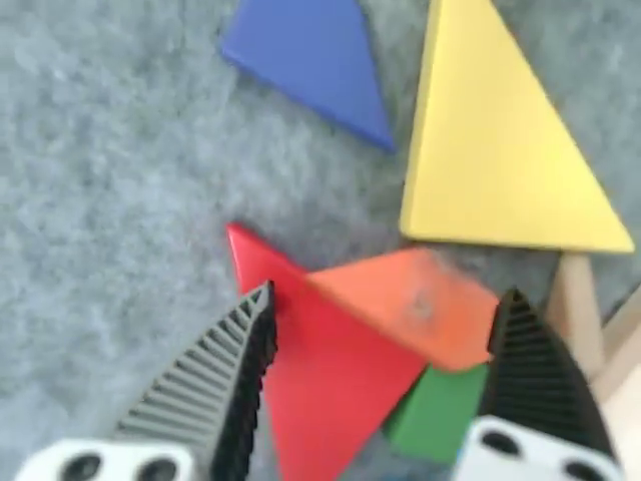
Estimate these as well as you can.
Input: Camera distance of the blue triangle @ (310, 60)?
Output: 103 mm
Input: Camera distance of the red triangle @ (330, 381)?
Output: 127 mm
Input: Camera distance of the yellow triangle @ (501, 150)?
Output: 118 mm
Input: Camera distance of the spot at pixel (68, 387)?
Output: 125 mm
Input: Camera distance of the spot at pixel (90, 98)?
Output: 105 mm
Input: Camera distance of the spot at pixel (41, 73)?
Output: 103 mm
